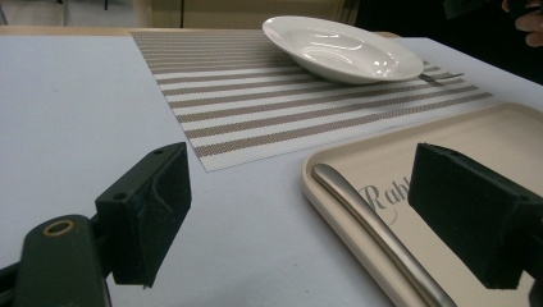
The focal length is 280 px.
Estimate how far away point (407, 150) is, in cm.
24.8
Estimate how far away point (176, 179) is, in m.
0.084
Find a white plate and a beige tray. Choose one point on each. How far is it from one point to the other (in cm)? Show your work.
White plate: at (350, 55), depth ≈ 41.6 cm
Beige tray: at (494, 133), depth ≈ 30.9 cm
Offset across the image ≈ 18.2 cm
Depth offset = 41.6 − 30.9 = 10.7 cm
Straight-line distance = √(offset across the image² + depth offset²) = √(18.2² + 10.7²) = 21.1 cm
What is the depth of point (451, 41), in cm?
110.1
